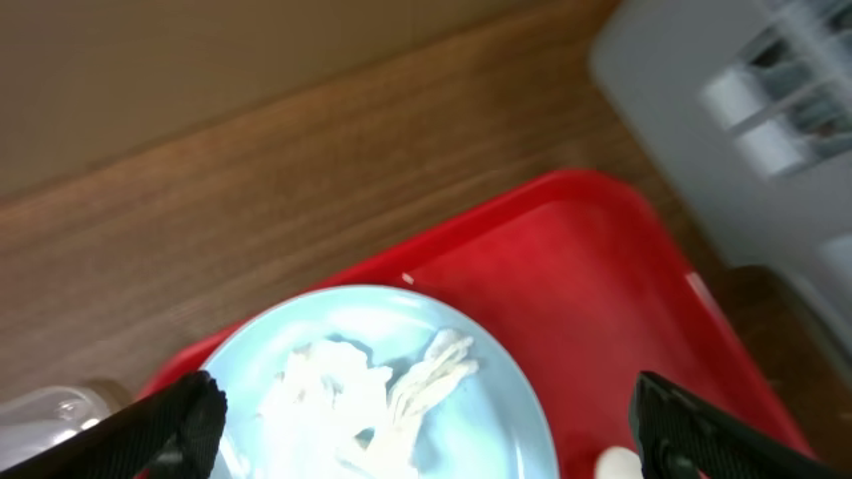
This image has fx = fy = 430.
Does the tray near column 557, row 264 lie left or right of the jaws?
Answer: Right
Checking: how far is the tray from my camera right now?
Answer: 24.3 cm
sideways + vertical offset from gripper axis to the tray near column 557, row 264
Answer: Right by 7.4 cm, down by 4.6 cm
